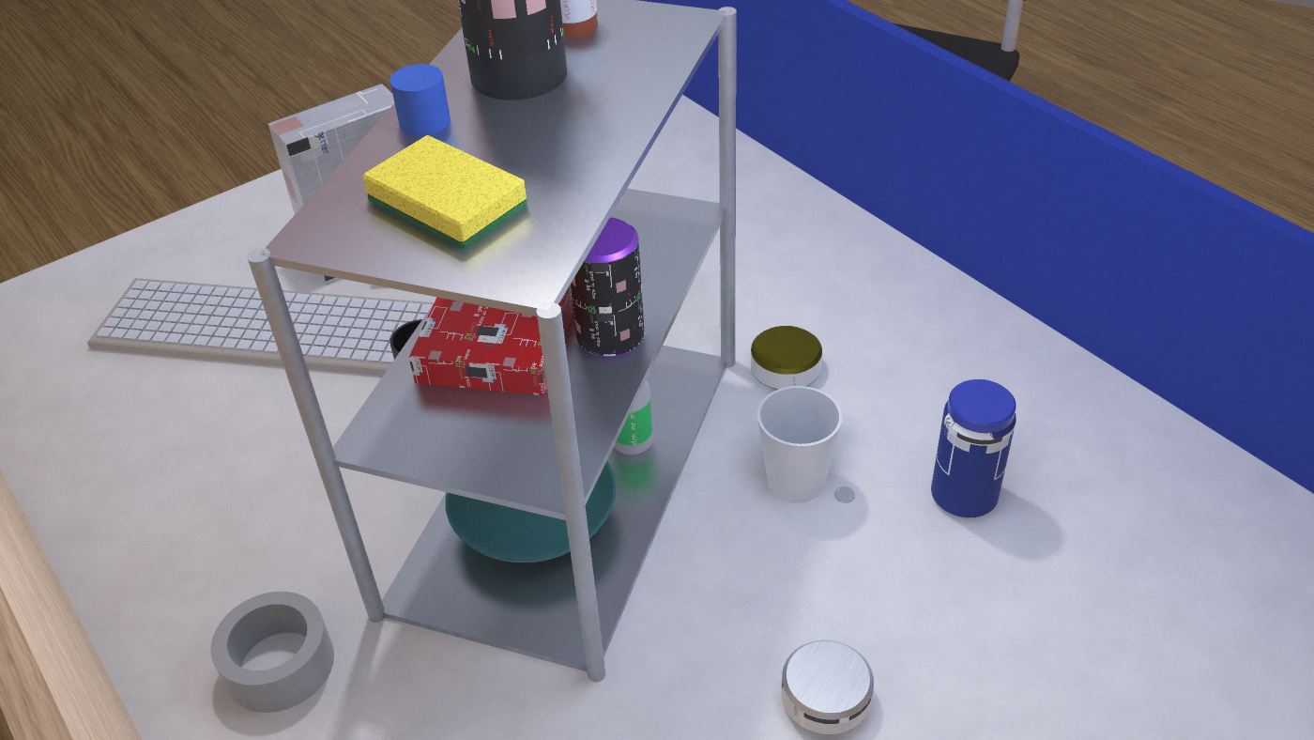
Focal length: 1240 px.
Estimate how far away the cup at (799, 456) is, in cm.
133.6
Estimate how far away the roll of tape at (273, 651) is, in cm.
124.0
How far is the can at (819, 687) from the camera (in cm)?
113.2
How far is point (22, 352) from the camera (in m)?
1.588
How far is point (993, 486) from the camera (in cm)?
129.6
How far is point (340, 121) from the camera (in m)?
1.545
